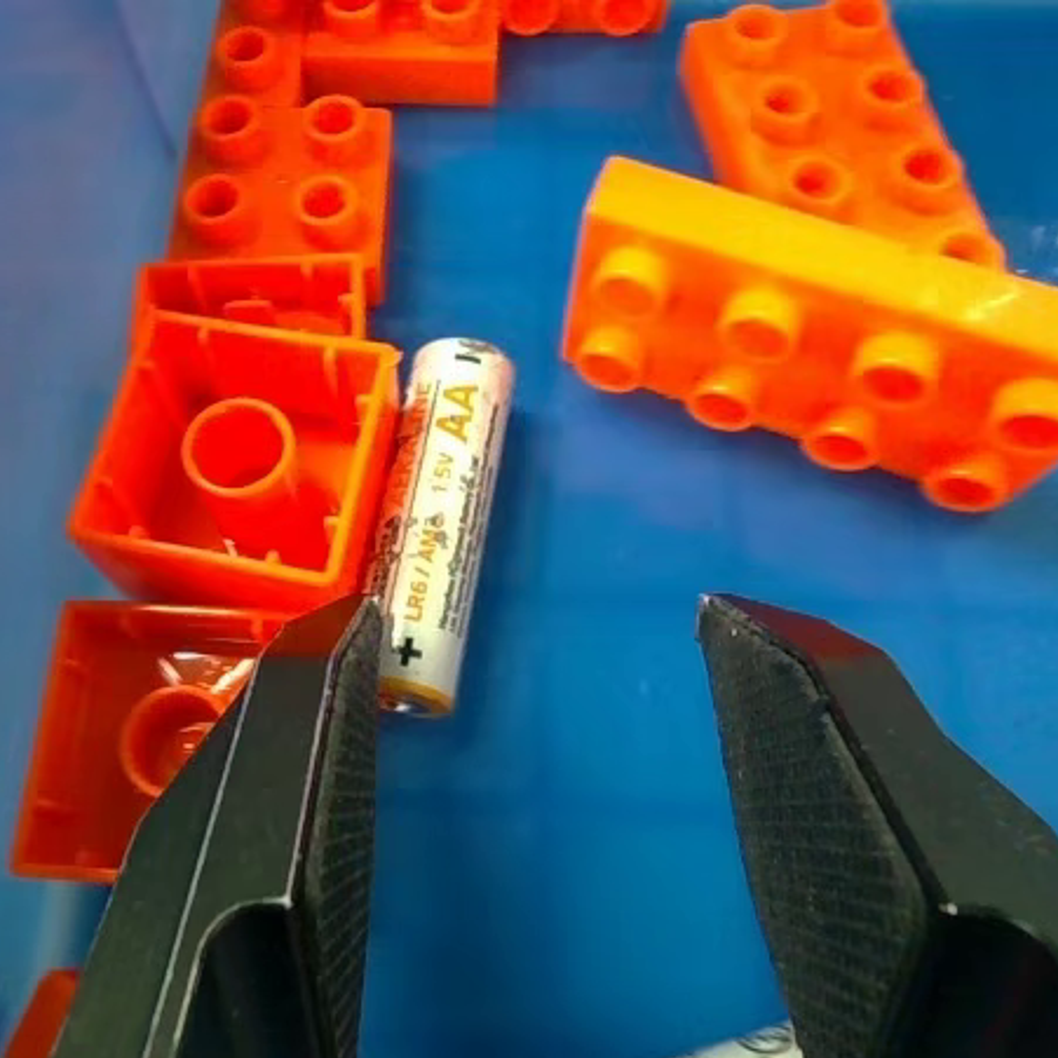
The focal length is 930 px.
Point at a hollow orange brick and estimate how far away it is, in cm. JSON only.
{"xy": [962, 376], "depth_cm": 10.9}
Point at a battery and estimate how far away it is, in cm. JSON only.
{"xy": [437, 514], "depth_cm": 11.6}
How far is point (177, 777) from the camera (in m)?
0.069
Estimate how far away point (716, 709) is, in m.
0.109
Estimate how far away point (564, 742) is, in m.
0.114
